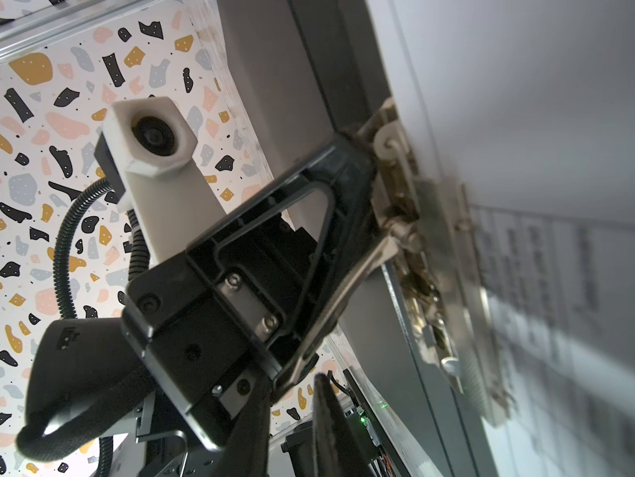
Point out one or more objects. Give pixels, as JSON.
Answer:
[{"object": "metal spine clip", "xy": [411, 247]}]

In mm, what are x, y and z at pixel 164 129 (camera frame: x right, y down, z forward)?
(-78, -52, 129)

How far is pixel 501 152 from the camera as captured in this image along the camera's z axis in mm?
48

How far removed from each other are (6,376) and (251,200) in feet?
2.890

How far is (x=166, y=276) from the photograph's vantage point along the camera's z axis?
0.100 meters

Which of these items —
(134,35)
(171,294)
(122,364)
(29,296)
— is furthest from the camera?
(29,296)

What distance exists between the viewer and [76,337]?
133mm

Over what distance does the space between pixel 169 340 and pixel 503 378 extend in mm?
107

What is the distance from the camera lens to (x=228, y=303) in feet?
0.340

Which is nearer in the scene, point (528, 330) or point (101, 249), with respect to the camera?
point (528, 330)

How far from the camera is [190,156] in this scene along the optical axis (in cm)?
13.4

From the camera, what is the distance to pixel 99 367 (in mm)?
131

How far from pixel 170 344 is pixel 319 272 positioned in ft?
0.204

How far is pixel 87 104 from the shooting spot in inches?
19.04

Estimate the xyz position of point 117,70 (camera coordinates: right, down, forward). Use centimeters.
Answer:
(-39.6, -31.1, 48.7)

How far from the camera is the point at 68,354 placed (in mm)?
128

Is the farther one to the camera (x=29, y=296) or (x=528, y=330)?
(x=29, y=296)

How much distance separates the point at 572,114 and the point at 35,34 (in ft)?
2.414
